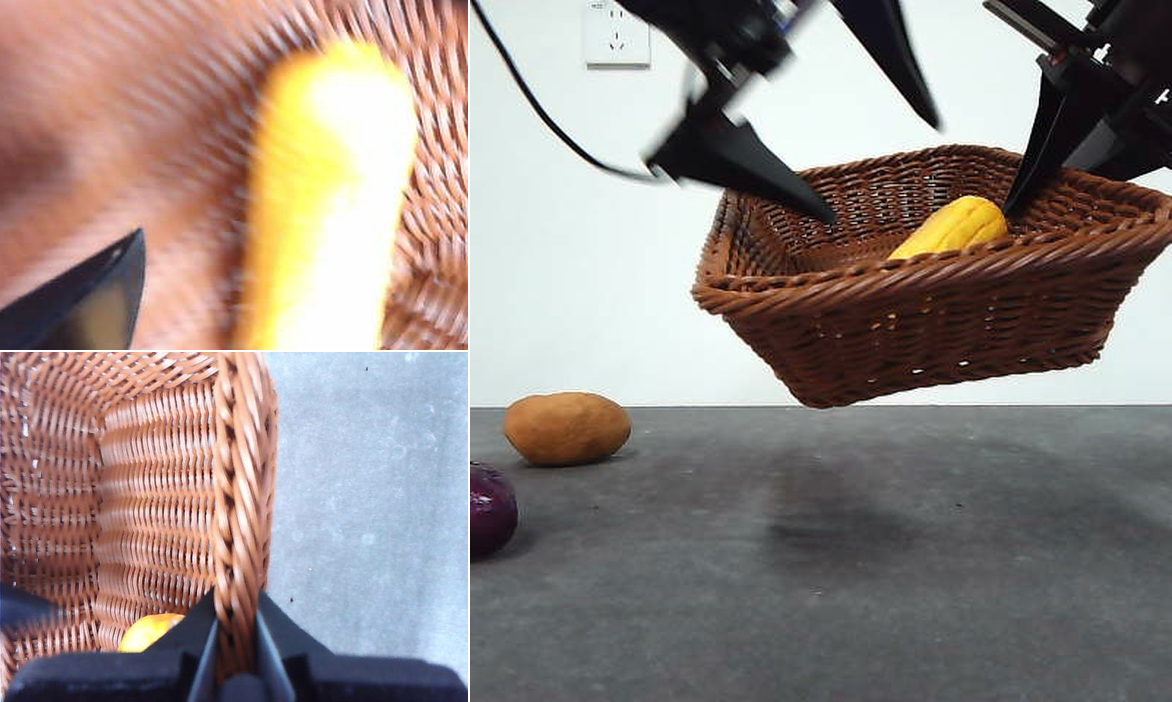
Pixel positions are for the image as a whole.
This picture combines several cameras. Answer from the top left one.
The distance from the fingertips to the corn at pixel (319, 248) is 5.4 cm.
